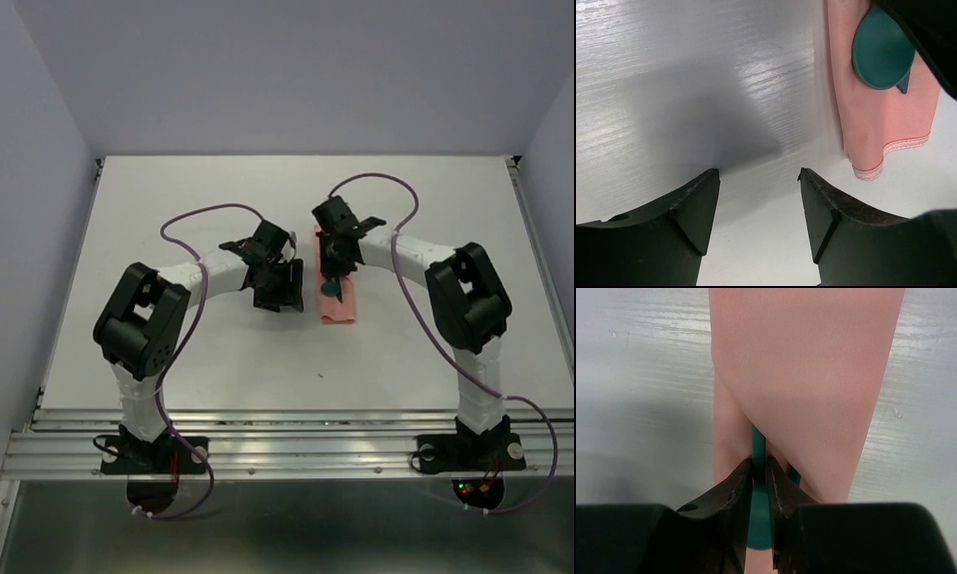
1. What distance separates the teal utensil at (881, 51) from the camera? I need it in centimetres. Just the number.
13.2
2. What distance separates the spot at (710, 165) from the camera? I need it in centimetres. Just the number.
14.8
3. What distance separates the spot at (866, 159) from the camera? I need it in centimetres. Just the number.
16.9
